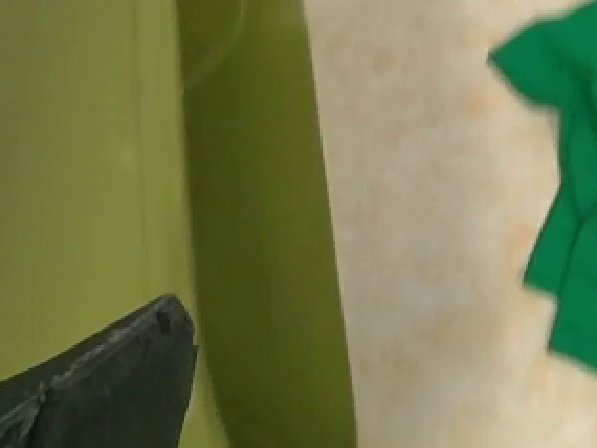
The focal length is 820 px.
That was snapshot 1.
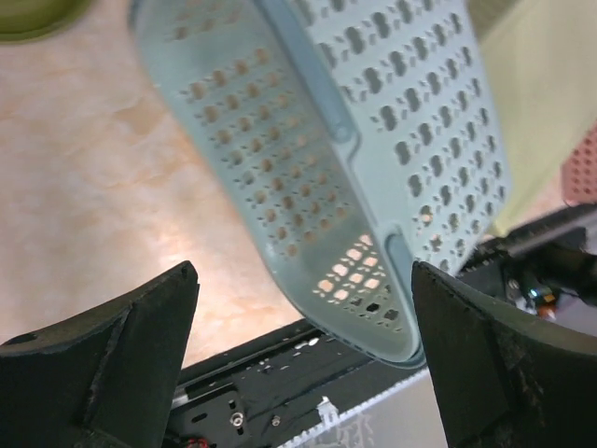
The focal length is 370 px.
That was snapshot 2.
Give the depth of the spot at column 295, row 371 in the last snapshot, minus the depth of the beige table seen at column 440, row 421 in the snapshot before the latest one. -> -0.082 metres.
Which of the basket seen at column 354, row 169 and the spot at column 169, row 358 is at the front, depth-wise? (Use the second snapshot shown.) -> The spot at column 169, row 358.
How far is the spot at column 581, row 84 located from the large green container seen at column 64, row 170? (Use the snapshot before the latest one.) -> Approx. 0.387 metres.
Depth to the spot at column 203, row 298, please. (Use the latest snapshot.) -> Approx. 0.362 metres.
